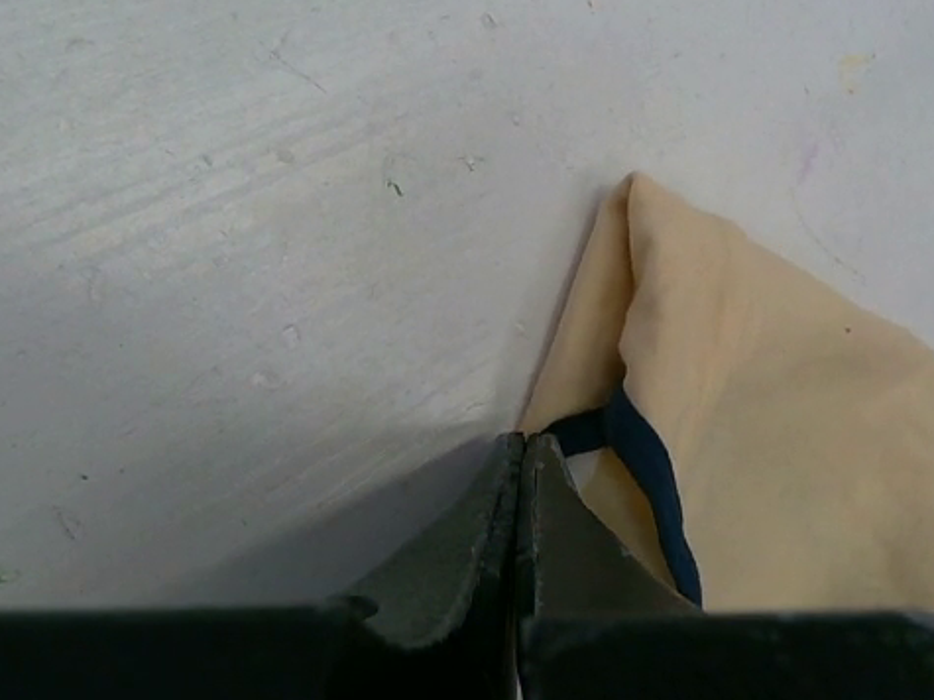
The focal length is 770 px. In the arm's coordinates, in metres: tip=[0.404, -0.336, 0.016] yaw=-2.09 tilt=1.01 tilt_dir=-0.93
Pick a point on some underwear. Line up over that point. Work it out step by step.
Underwear: pixel (817, 431)
Where the gripper would land: (516, 441)
Error right in the image ~ 0.082 m
Error up in the image ~ -0.002 m
Image right, in the arm's axes = (cos(yaw), sin(yaw)) = (cos(-2.09), sin(-2.09)) = (-0.496, -0.868)
Image up, in the arm's axes = (-sin(yaw), cos(yaw)) = (0.868, -0.496)
Move = error right * image right + error up * image up = 0.082 * (-0.496, -0.868) + (-0.002) * (0.868, -0.496) = (-0.042, -0.070) m
Target = tip + move = (0.404, -0.336) + (-0.042, -0.070) = (0.362, -0.406) m
Length of the move = sqrt((-0.042)**2 + (-0.070)**2) = 0.082 m
Lined up before moving (within 0.02 m)? 0.082 >= 0.02, so no
